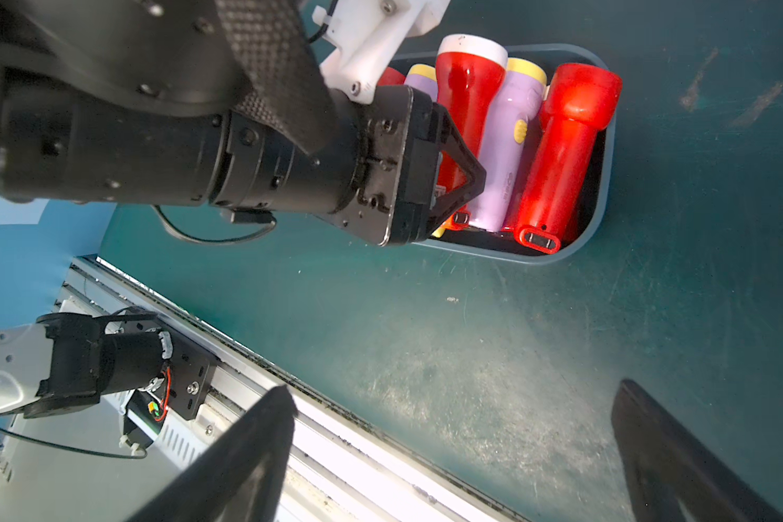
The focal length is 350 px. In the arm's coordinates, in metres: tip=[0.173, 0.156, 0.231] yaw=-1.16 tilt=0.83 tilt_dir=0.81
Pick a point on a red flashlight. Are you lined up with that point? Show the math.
Red flashlight: at (584, 95)
Spot straight below the gripper: (547, 354)
Gap right in the image ≈ 0.047 m
Gap up in the image ≈ 0.155 m
Image right, in the arm's axes = (cos(yaw), sin(yaw)) = (cos(-1.16), sin(-1.16)) = (0.399, -0.917)
Image up, in the arm's axes = (-sin(yaw), cos(yaw)) = (0.917, 0.399)
Move = gap right * image right + gap up * image up = 0.047 * (0.399, -0.917) + 0.155 * (0.917, 0.399) = (0.161, 0.019) m
Target = tip + move = (0.173, 0.156) + (0.161, 0.019) = (0.334, 0.175) m
Distance to move = sqrt(0.161^2 + 0.019^2) = 0.162 m
Lined up (within 0.02 m)? 0.162 >= 0.02, so no
